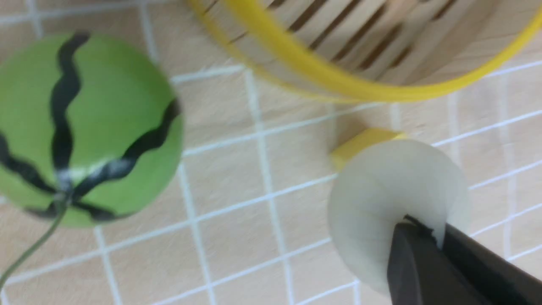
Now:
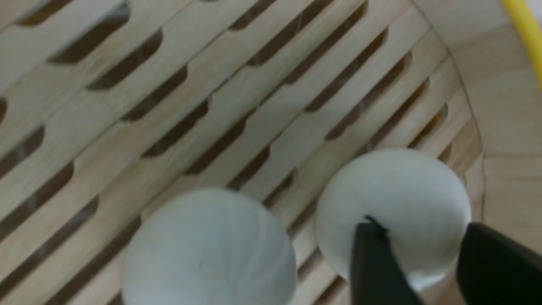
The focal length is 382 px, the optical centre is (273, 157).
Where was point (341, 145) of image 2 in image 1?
out of view
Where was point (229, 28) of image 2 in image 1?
out of view
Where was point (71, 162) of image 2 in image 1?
out of view
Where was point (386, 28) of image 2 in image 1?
out of view
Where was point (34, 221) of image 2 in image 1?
out of view
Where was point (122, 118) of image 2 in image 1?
out of view
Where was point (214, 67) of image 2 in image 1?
out of view
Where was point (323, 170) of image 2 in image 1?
out of view
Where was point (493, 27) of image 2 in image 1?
out of view
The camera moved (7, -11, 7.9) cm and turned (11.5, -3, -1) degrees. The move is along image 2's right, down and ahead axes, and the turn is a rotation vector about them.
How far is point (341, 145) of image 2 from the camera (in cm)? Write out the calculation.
Same point in image 1: out of view, so can't triangulate
Estimated depth ≈ 15.3 cm
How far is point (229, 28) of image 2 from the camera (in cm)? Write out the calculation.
Same point in image 1: out of view, so can't triangulate
Estimated depth ≈ 13.9 cm
